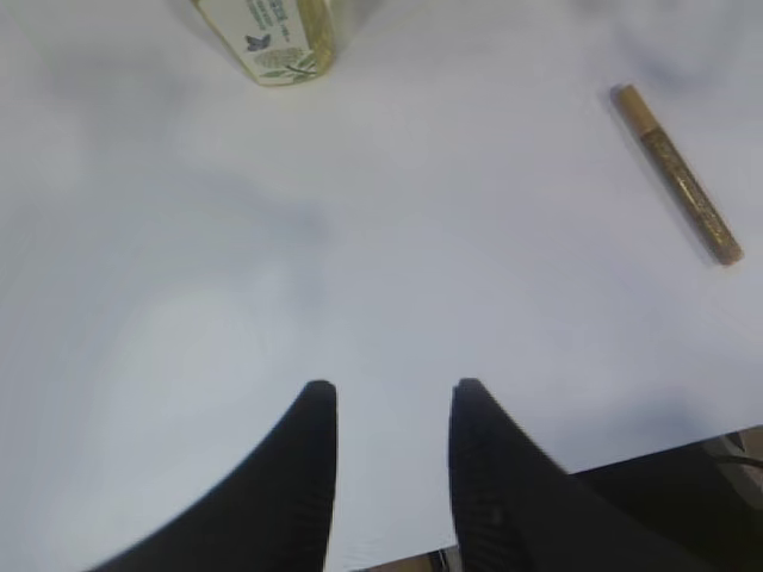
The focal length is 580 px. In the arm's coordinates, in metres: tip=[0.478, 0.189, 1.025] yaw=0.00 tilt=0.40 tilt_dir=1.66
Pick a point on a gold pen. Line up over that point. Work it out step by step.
Gold pen: pixel (665, 157)
Where the gripper would land: (401, 328)
Error right in the picture ≈ 0.162 m
Error up in the picture ≈ 0.108 m
Picture right, in the arm's axes = (cos(yaw), sin(yaw)) = (cos(0.00), sin(0.00)) = (1.000, 0.000)
Picture up, in the arm's axes = (-sin(yaw), cos(yaw)) = (0.000, 1.000)
Move = error right × picture right + error up × picture up = 0.162 × (1.000, 0.000) + 0.108 × (0.000, 1.000) = (0.162, 0.108) m
Goal = tip + move = (0.478, 0.189) + (0.162, 0.108) = (0.640, 0.297) m
Length of the move = √(0.162² + 0.108²) = 0.195 m
Lined up before moving (within 0.02 m)? 0.195 ≥ 0.02, so no
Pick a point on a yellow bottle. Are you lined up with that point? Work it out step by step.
Yellow bottle: pixel (281, 38)
Where the gripper would land: (401, 328)
Error right in the picture ≈ -0.066 m
Error up in the picture ≈ 0.161 m
Picture right, in the arm's axes = (cos(yaw), sin(yaw)) = (cos(0.00), sin(0.00)) = (1.000, 0.000)
Picture up, in the arm's axes = (-sin(yaw), cos(yaw)) = (0.000, 1.000)
Move = error right × picture right + error up × picture up = -0.066 × (1.000, 0.000) + 0.161 × (0.000, 1.000) = (-0.066, 0.161) m
Goal = tip + move = (0.478, 0.189) + (-0.066, 0.161) = (0.412, 0.350) m
Length of the move = √((-0.066)² + 0.161²) = 0.174 m
Lined up (within 0.02 m)? 0.174 ≥ 0.02, so no
